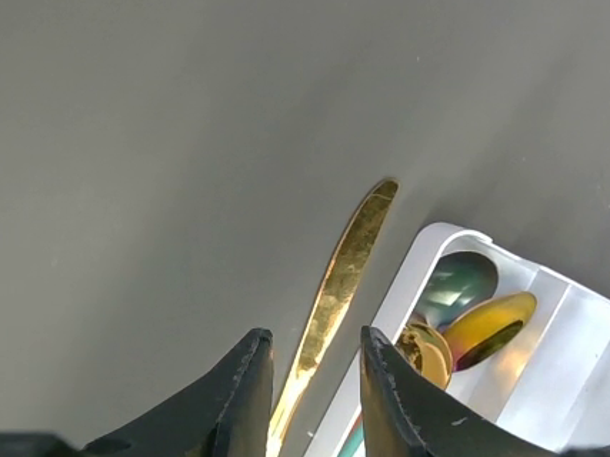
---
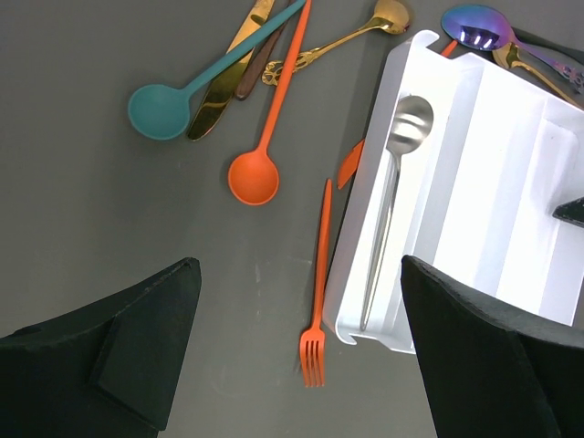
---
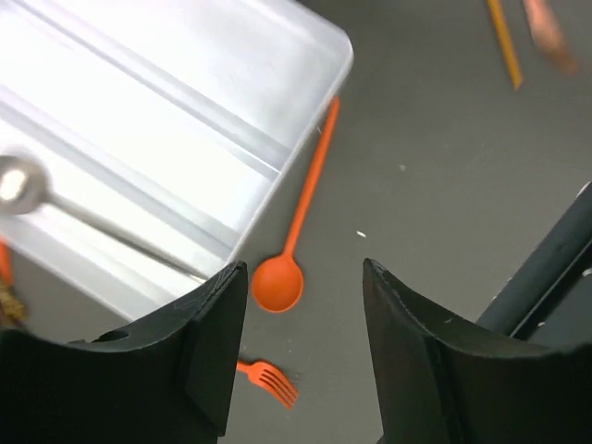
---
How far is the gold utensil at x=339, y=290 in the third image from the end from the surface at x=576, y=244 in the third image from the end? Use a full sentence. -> The segment joining the gold utensil at x=339, y=290 in the third image from the end and the surface at x=576, y=244 in the third image from the end has a length of 0.148 meters.
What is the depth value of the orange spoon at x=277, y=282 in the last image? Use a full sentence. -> Seen from the camera, the orange spoon at x=277, y=282 in the last image lies at a depth of 0.302 meters.
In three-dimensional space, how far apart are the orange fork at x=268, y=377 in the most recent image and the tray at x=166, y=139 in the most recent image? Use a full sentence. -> The straight-line distance between the orange fork at x=268, y=377 in the most recent image and the tray at x=166, y=139 in the most recent image is 0.223 meters.
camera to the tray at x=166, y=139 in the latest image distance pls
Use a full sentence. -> The tray at x=166, y=139 in the latest image sits 0.299 meters from the camera.
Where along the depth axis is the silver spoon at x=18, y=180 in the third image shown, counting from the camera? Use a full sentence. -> Judging by eye, the silver spoon at x=18, y=180 in the third image shown is 0.291 meters from the camera.
